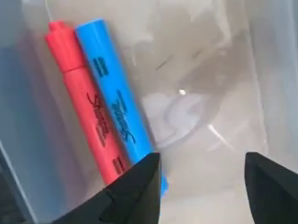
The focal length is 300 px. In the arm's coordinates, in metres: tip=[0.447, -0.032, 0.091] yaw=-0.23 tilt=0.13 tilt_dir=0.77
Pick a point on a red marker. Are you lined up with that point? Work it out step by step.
Red marker: at (81, 106)
Spot straight below the gripper: (183, 111)
Offset right in the picture ≈ -0.064 m
Offset up in the picture ≈ 0.009 m
Picture right, in the arm's axes = (cos(yaw), sin(yaw)) = (cos(-0.23), sin(-0.23)) = (0.974, -0.228)
Picture up, in the arm's axes = (-sin(yaw), cos(yaw)) = (0.228, 0.974)
Move = offset right × picture right + offset up × picture up = -0.064 × (0.974, -0.228) + 0.009 × (0.228, 0.974) = (-0.060, 0.023) m
Goal = tip + move = (0.447, -0.032) + (-0.060, 0.023) = (0.387, -0.009) m
Length of the move = √((-0.060)² + 0.023²) = 0.064 m
Lined up (within 0.02 m)? 0.064 ≥ 0.02, so no
